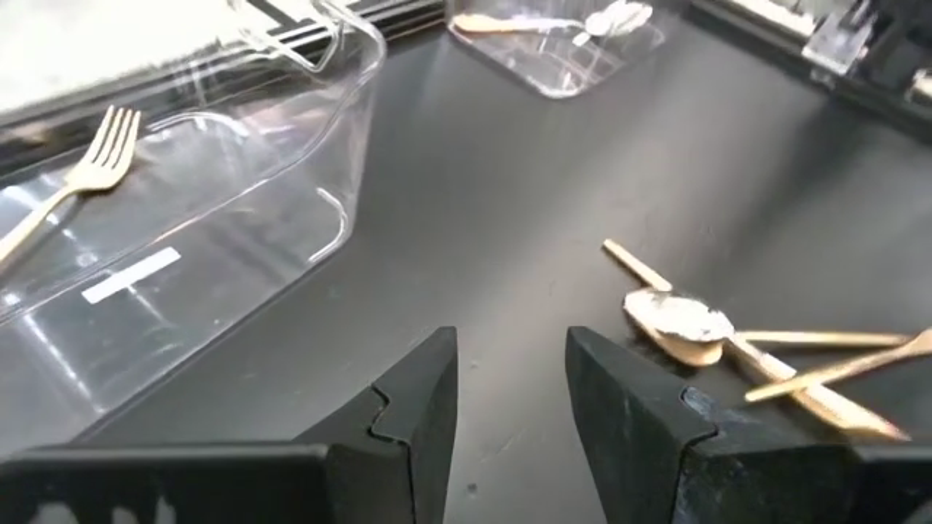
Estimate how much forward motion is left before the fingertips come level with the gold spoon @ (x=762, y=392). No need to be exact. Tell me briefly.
About 117mm.
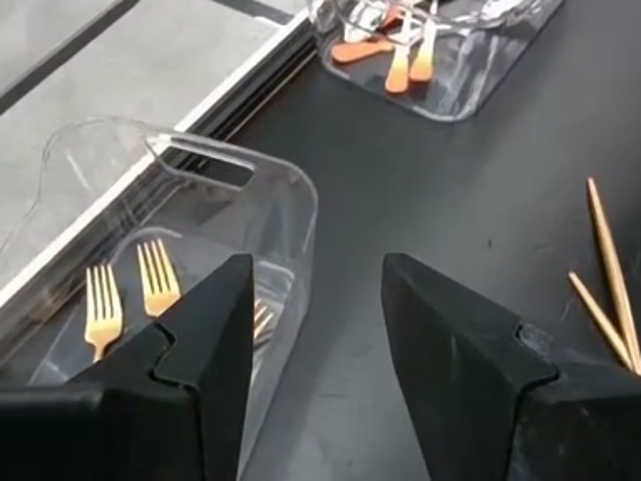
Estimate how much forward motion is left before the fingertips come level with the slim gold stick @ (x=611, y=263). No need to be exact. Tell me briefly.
About 207mm.
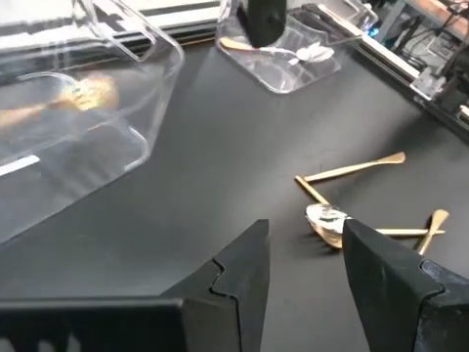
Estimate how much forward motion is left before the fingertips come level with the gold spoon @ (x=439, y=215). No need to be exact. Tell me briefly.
About 285mm.
